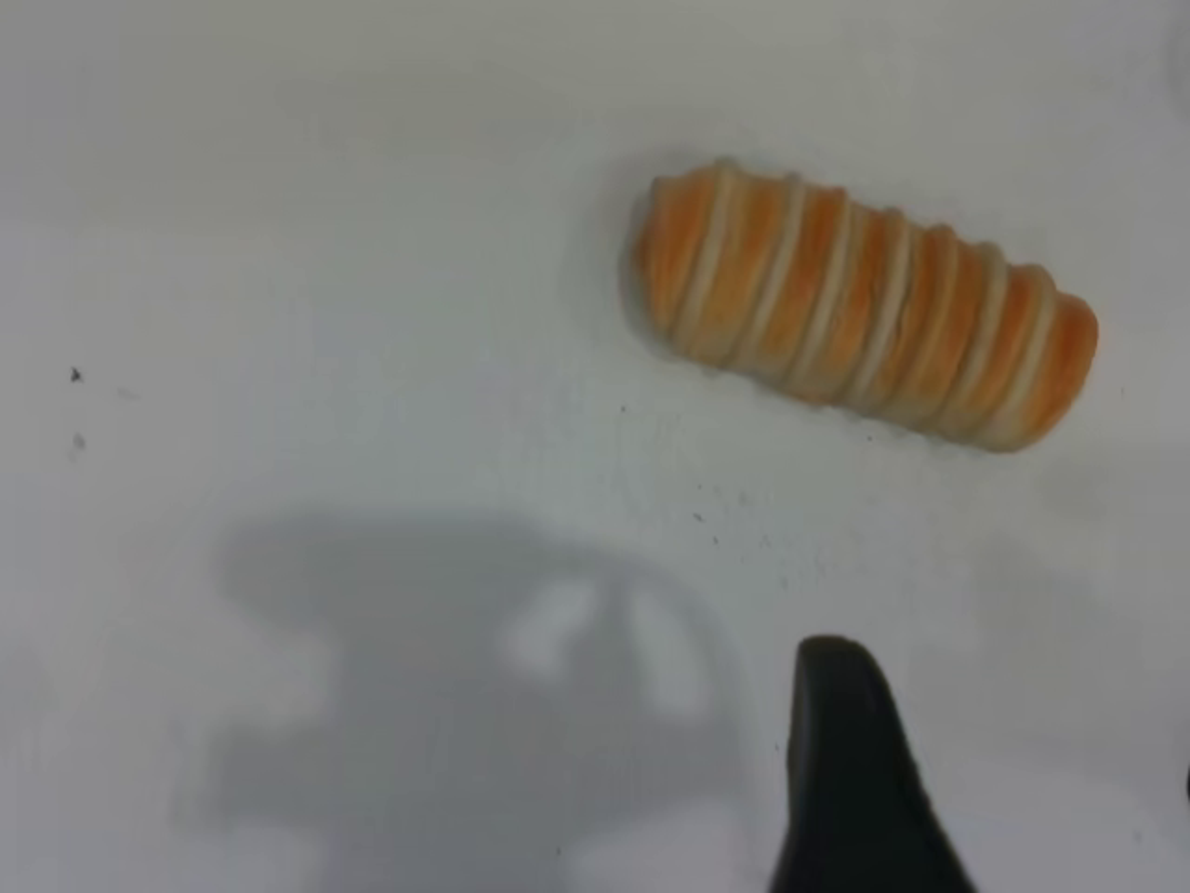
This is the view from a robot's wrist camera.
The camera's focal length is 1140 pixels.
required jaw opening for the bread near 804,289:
56 millimetres
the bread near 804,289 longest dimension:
131 millimetres
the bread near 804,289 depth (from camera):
301 millimetres
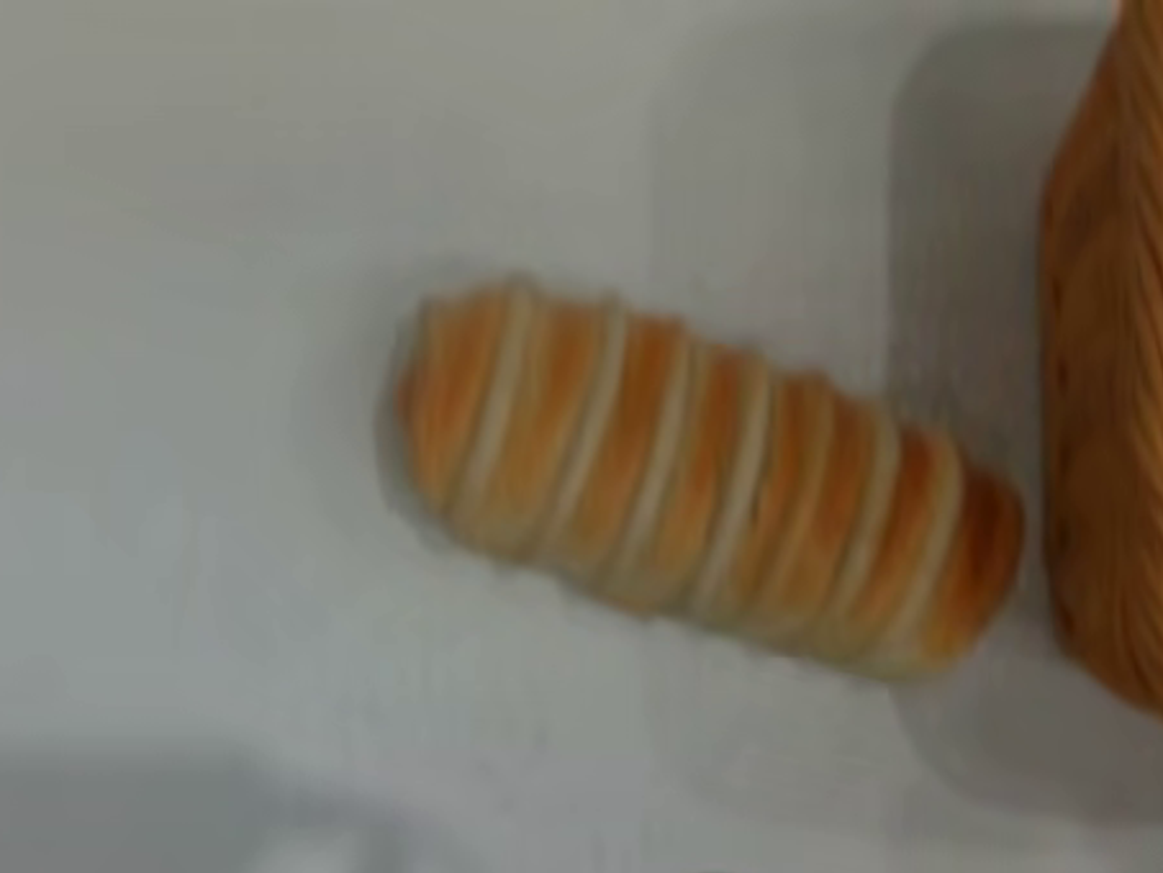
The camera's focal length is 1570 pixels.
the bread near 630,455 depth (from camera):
301 millimetres
